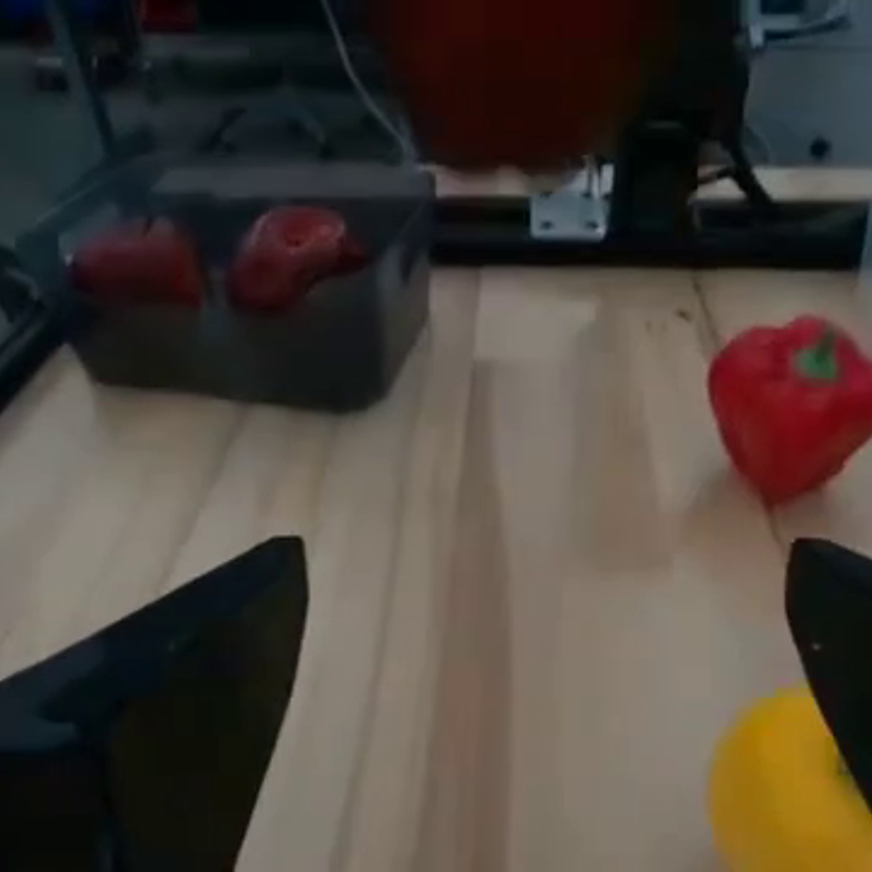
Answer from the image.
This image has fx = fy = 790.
Exercise: find the lateral displacement from the fingertips to the red pepper at [805, 396]. (Unit: centimetres) right by 11.3
how much further does the gripper need to advance to be level with the red pepper at [805, 396]
(Unit: centimetres) 20.0
